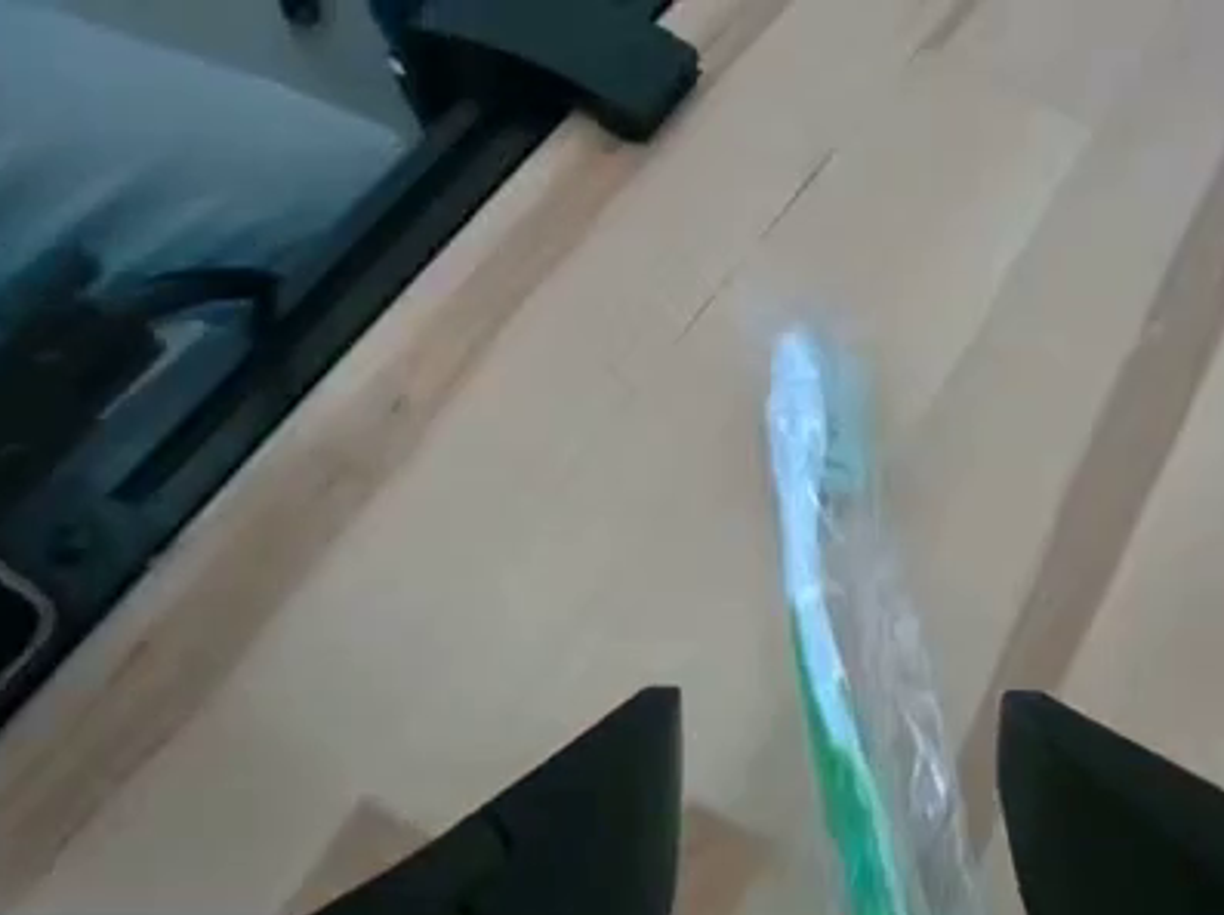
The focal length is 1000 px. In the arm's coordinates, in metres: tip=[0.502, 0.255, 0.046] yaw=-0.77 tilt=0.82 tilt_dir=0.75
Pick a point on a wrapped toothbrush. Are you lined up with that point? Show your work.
Wrapped toothbrush: at (837, 694)
Spot straight below the gripper: (798, 817)
Gap right in the picture ≈ 0.007 m
Gap up in the picture ≈ 0.019 m
Picture right, in the arm's axes = (cos(yaw), sin(yaw)) = (cos(-0.77), sin(-0.77)) = (0.718, -0.696)
Picture up, in the arm's axes = (-sin(yaw), cos(yaw)) = (0.696, 0.718)
Move = gap right × picture right + gap up × picture up = 0.007 × (0.718, -0.696) + 0.019 × (0.696, 0.718) = (0.018, 0.009) m
Target = tip + move = (0.502, 0.255) + (0.018, 0.009) = (0.520, 0.264) m
Length of the move = √(0.018² + 0.009²) = 0.02012 m
Lined up (within 0.02 m)? 0.02012 ≥ 0.02, so no
